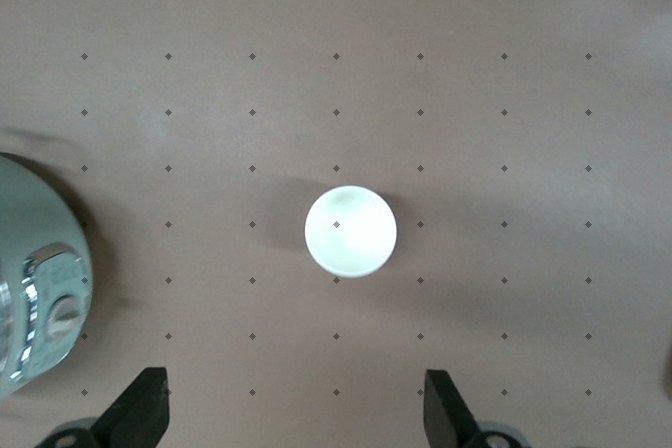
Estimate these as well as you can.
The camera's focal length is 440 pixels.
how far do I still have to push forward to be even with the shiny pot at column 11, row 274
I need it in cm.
~17.3 cm
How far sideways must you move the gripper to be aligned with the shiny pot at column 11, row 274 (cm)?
23.3 cm left
